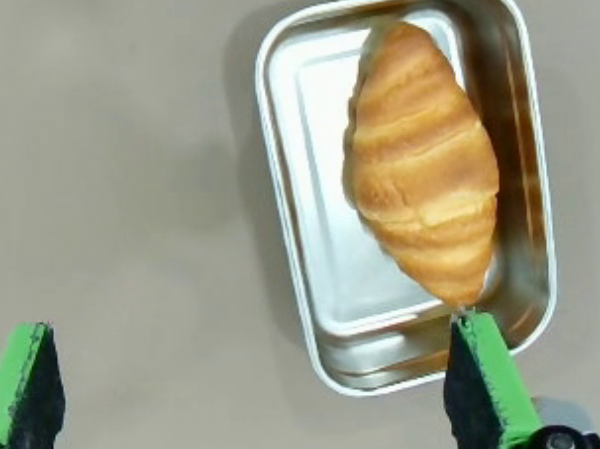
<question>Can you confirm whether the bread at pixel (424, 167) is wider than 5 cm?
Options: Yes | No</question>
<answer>Yes</answer>
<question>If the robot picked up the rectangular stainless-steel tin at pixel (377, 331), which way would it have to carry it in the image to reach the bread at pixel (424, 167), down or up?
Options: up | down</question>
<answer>up</answer>
